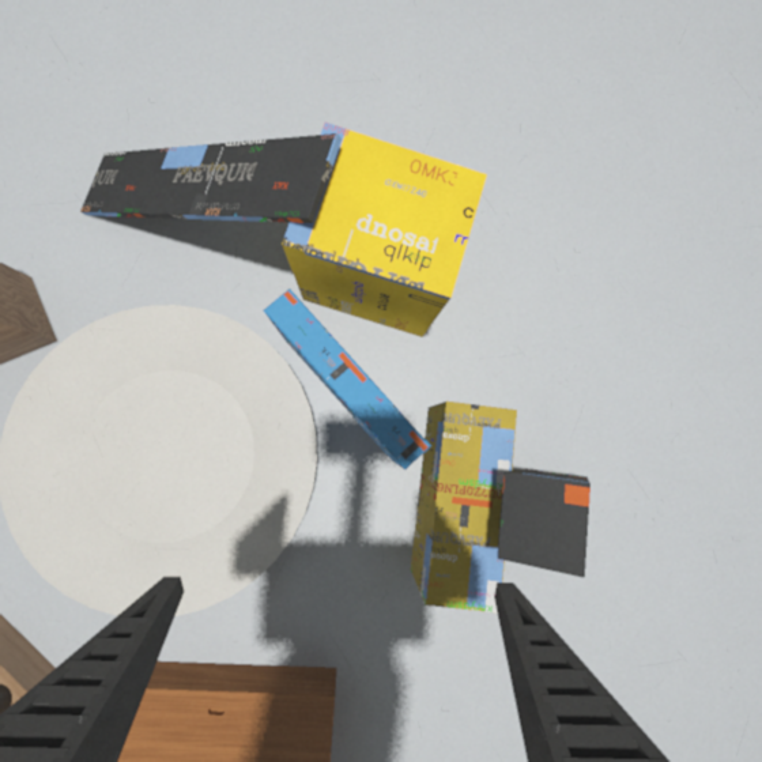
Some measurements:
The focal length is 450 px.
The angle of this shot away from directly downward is 7°.
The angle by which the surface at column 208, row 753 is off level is 0°.
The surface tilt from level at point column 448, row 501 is 0°.
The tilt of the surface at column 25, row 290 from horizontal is 90°.
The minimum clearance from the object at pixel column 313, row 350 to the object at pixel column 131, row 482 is 0.9 centimeters.
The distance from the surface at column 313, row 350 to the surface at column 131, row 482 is 16.6 centimeters.
